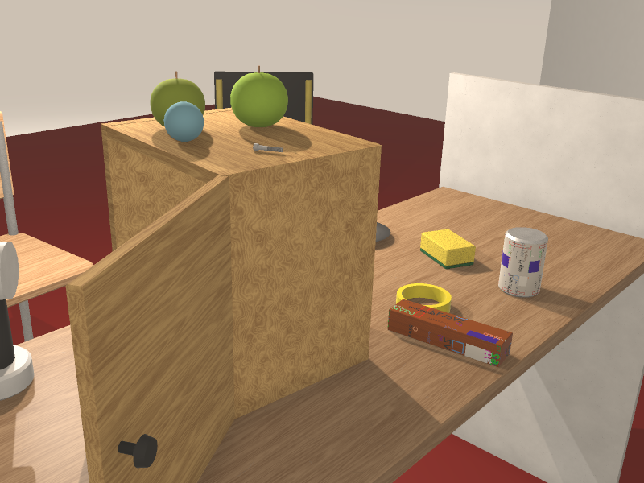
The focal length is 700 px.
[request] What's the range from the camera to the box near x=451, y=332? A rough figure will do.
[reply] It's 106cm away.
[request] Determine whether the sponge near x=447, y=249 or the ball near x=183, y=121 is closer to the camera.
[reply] The ball is closer to the camera.
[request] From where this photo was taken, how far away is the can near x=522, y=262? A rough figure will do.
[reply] 122cm or so.
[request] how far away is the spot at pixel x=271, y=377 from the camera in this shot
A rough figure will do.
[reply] I'd say 92cm.
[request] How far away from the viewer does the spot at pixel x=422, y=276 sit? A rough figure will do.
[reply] Close to 132cm.
